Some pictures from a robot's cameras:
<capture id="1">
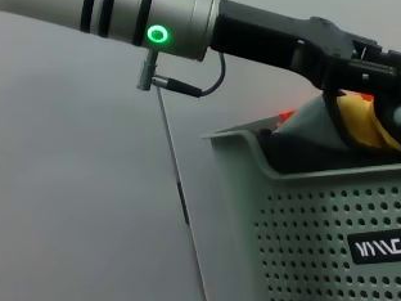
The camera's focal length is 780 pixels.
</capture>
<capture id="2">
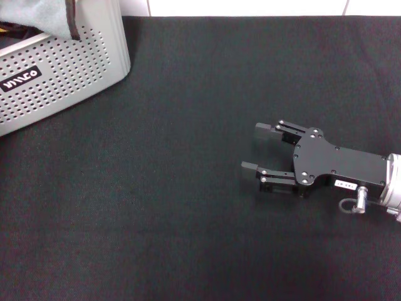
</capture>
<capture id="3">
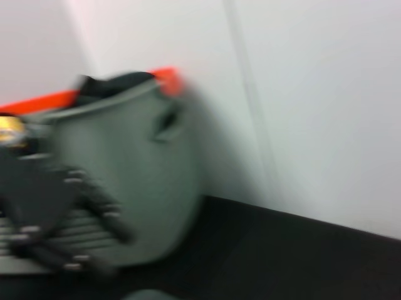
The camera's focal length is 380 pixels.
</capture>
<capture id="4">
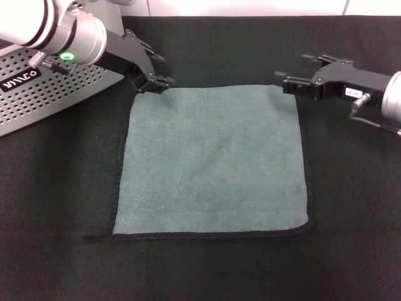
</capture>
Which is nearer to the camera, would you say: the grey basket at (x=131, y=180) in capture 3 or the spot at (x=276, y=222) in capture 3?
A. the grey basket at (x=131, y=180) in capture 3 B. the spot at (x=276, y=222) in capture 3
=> A
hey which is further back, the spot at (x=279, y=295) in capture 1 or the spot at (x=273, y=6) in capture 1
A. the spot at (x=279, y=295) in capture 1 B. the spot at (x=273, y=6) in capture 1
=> B
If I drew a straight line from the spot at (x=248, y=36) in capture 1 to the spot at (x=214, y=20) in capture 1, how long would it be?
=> 0.026 meters
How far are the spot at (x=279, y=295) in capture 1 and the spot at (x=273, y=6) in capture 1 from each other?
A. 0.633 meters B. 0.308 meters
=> B
